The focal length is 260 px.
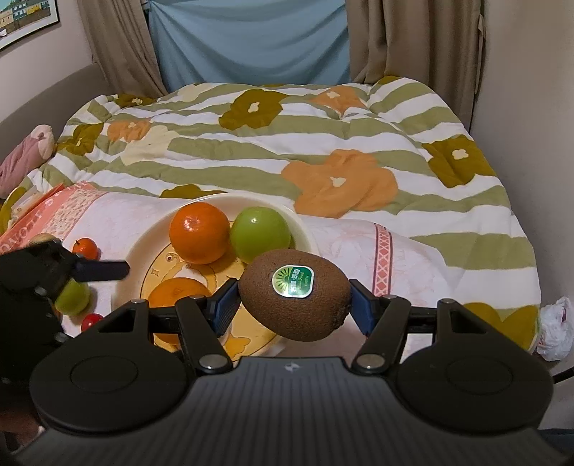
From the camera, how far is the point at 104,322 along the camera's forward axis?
6.7 centimetres

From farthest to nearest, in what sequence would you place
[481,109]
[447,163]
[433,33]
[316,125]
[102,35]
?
[102,35] → [481,109] → [433,33] → [316,125] → [447,163]

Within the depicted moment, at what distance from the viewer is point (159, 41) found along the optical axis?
4.005ft

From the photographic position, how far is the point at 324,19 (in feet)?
3.458

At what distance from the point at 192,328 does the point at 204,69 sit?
1646mm

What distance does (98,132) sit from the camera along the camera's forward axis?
916 mm

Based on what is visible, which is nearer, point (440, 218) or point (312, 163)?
point (440, 218)

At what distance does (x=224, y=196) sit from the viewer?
0.953 feet

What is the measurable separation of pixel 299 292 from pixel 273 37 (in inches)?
57.08

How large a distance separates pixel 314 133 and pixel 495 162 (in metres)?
0.786

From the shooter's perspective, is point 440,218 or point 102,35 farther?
point 102,35

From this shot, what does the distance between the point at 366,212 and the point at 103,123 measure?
115.1 centimetres

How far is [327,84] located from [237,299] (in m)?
1.423

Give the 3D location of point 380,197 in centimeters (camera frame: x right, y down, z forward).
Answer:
(19.7, -5.1, 56.6)

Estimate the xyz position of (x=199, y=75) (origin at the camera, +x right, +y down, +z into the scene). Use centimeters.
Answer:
(-54.7, -87.6, 137.6)

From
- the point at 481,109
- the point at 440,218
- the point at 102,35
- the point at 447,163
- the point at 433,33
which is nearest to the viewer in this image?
the point at 440,218

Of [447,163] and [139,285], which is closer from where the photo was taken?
[139,285]

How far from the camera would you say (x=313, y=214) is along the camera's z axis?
0.566m

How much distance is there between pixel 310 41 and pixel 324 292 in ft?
4.627

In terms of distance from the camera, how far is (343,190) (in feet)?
1.953

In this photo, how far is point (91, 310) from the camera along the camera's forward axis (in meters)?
0.229

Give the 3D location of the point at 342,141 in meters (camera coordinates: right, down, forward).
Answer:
(0.142, -0.218, 0.710)

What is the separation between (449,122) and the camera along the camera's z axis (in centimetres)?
72.8
